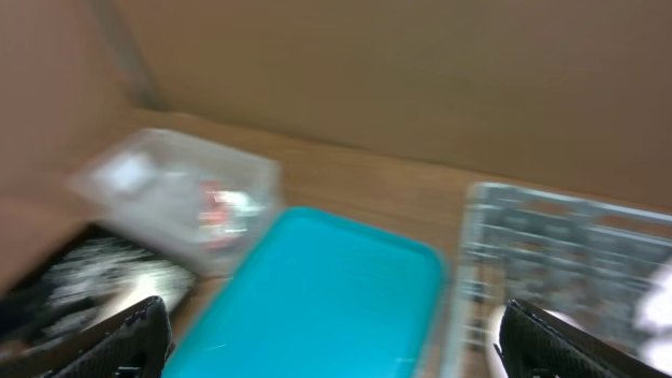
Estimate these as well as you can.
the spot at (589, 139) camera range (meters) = 0.565
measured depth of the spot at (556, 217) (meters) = 0.516
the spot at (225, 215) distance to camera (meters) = 0.595
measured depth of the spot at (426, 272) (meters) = 0.539
